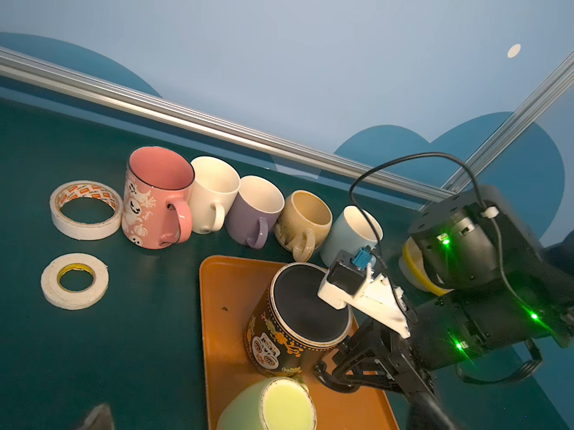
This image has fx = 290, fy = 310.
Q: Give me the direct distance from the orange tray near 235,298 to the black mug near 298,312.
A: approximately 13.3 centimetres
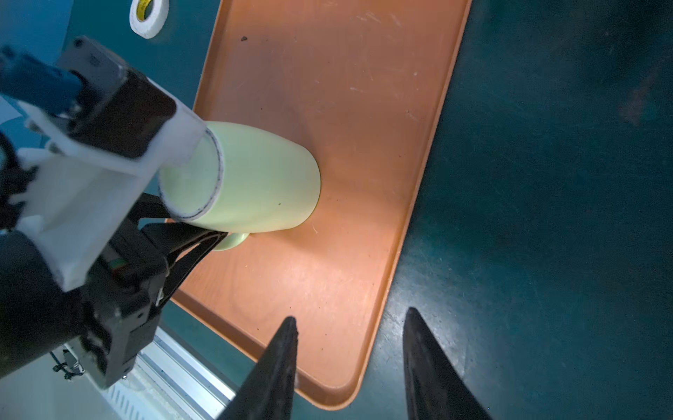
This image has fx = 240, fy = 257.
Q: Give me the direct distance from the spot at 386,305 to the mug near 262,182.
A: approximately 13.8 centimetres
